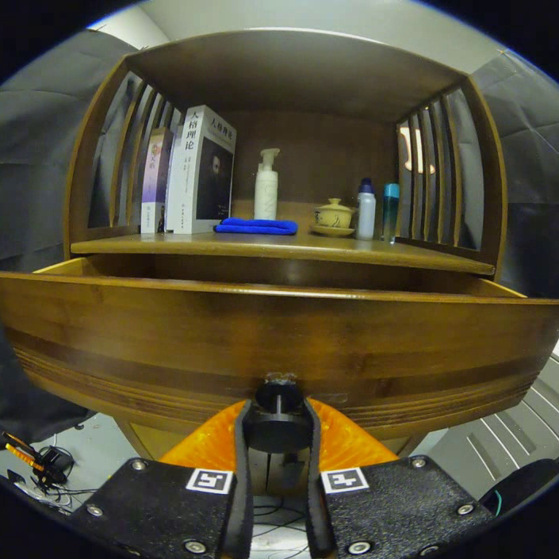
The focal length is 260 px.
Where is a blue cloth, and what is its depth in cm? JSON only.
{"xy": [232, 224], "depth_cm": 42.2}
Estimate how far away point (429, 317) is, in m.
0.129
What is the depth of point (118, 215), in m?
0.334
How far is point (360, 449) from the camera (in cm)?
8.3
